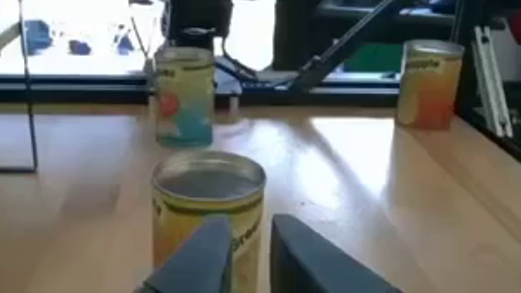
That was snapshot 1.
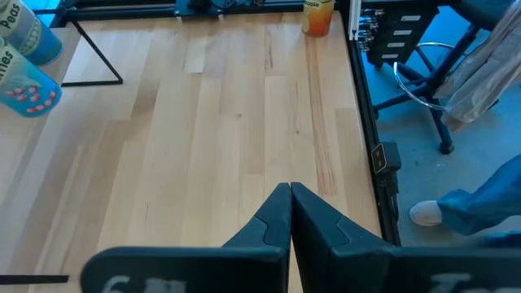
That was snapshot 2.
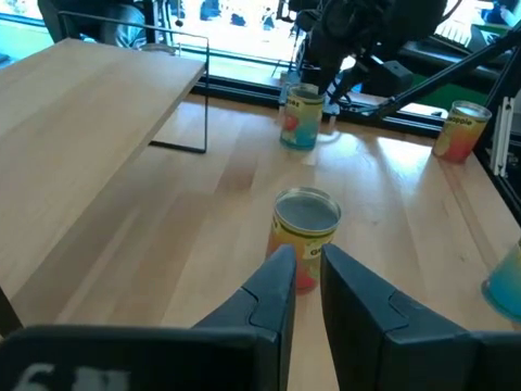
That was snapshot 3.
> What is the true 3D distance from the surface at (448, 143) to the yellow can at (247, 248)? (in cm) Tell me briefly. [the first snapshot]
Roughly 43.6 cm in a straight line.
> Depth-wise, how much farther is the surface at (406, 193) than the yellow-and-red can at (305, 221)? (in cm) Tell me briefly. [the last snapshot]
About 23.0 cm further away.
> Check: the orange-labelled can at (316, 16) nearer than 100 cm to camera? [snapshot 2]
yes
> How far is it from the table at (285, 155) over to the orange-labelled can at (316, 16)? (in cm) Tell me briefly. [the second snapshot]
Around 32.4 cm, point to point.
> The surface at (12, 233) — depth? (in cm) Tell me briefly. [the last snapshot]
The camera is 21.7 cm from the surface at (12, 233).
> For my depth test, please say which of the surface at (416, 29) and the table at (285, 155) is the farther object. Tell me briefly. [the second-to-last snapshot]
The surface at (416, 29) is further away.
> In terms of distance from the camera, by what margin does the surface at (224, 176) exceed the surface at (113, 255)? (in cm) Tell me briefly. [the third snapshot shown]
Estimated 13.8 cm.
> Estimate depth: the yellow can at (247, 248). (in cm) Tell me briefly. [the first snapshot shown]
About 31.6 cm.
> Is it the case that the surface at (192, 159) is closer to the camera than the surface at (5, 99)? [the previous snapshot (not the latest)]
no
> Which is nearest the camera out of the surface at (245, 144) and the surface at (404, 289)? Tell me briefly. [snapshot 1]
It's the surface at (404, 289).
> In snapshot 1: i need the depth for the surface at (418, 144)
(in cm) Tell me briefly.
It's about 67.3 cm away.
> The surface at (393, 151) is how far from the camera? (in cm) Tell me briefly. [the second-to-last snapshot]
43.2 cm or so.
